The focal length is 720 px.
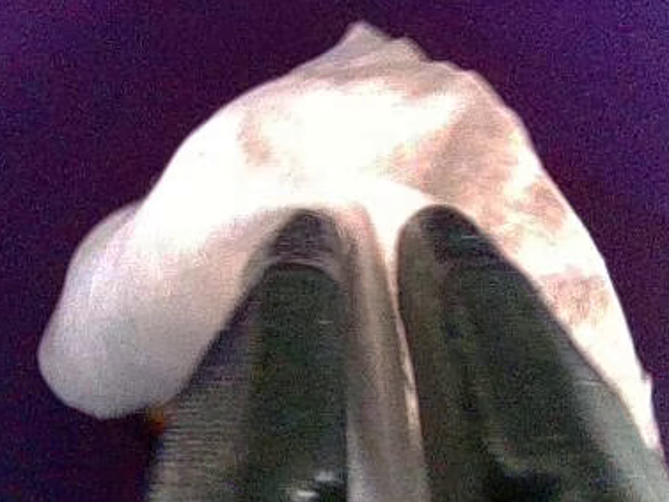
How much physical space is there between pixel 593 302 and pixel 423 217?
5.5cm

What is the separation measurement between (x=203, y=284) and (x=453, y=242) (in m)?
0.06

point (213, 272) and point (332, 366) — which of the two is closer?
point (332, 366)

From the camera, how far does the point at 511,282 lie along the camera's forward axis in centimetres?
7.5

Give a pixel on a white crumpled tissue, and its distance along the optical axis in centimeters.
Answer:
(359, 149), 13.0 centimeters

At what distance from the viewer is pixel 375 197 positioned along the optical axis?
0.365 feet

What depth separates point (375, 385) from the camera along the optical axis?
3.55 inches

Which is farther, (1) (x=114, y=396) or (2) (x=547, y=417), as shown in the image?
(1) (x=114, y=396)

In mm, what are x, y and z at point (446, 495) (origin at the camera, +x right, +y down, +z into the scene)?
(11, 24, 73)

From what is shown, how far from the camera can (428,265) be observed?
8.1cm

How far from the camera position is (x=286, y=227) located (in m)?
0.09

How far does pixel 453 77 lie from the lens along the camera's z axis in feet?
0.48

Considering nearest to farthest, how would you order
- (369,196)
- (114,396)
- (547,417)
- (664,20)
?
(547,417)
(369,196)
(664,20)
(114,396)

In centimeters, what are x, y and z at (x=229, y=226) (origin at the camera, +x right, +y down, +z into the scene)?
(-1.8, -0.4, 12.3)

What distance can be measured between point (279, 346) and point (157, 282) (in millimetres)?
73

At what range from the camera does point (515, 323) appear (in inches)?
2.76

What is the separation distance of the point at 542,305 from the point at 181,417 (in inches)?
1.44

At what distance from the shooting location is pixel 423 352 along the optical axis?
78 millimetres
